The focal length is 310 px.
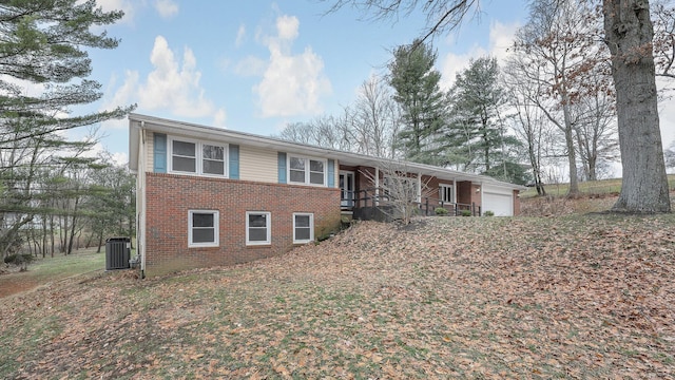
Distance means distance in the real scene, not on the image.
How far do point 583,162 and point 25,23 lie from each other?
135ft

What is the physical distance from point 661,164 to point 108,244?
57.4 feet

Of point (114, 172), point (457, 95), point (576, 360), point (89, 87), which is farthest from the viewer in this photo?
point (457, 95)

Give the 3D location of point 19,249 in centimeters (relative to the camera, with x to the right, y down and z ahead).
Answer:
(-2060, 386, 2028)

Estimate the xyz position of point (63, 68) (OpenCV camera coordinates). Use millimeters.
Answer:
(-11753, -5231, 13445)

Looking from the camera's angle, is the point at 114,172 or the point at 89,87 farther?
the point at 114,172

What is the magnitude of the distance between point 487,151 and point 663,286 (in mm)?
25558

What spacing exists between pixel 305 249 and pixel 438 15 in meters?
8.97

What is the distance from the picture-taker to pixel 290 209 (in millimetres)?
12492

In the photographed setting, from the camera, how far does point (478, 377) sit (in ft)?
11.0

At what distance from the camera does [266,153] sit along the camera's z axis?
39.7 feet

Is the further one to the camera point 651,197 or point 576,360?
point 651,197

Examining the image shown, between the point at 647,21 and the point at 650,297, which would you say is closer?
the point at 650,297

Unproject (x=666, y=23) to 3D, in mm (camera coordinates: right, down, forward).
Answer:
(9452, -4779, 9008)

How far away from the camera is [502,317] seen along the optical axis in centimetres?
500

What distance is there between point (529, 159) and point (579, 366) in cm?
2907

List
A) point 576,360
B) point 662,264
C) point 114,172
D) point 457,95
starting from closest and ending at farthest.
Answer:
point 576,360
point 662,264
point 114,172
point 457,95

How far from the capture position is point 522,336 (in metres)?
4.37

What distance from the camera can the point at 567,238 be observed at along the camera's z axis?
25.6 ft

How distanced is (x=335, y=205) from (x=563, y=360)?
1065cm

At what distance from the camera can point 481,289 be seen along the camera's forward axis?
633cm

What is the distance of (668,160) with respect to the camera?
34.5 metres

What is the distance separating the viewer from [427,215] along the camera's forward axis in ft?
49.1
